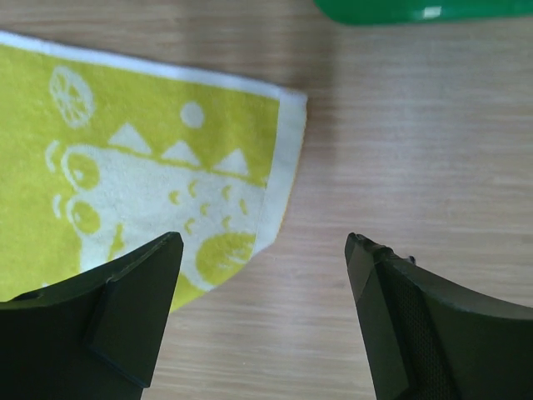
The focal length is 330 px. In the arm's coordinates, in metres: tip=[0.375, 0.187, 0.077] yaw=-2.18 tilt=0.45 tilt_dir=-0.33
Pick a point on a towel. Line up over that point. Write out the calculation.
Towel: at (125, 150)
Where the gripper would land: (276, 187)
Offset right in the image ~ -0.095 m
Offset up in the image ~ 0.020 m
Image right, in the arm's axes = (cos(yaw), sin(yaw)) = (cos(-2.18), sin(-2.18)) = (-0.572, -0.820)
Image up, in the arm's axes = (-sin(yaw), cos(yaw)) = (0.820, -0.572)
Move = offset right * image right + offset up * image up = -0.095 * (-0.572, -0.820) + 0.020 * (0.820, -0.572) = (0.071, 0.066) m
Target = tip + move = (0.375, 0.187) + (0.071, 0.066) = (0.446, 0.253) m
Length of the move = sqrt(0.071**2 + 0.066**2) = 0.097 m
Already lined up (within 0.02 m)? 0.097 >= 0.02, so no
